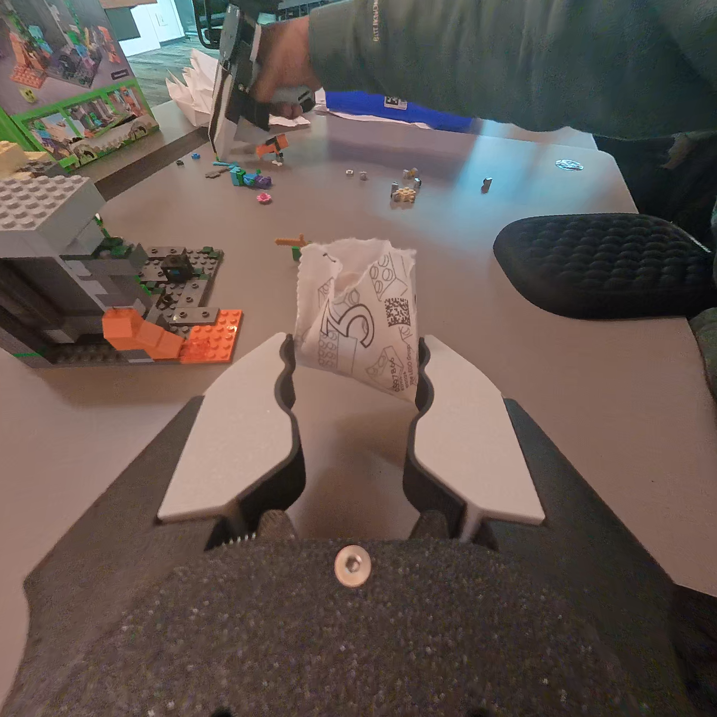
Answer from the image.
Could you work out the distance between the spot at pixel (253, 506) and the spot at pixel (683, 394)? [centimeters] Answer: about 26.8 cm
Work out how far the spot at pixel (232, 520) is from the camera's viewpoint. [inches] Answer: about 2.4 in
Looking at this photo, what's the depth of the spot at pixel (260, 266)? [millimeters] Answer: about 269 mm
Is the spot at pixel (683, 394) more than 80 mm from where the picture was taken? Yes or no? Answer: yes
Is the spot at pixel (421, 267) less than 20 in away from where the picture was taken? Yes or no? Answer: yes
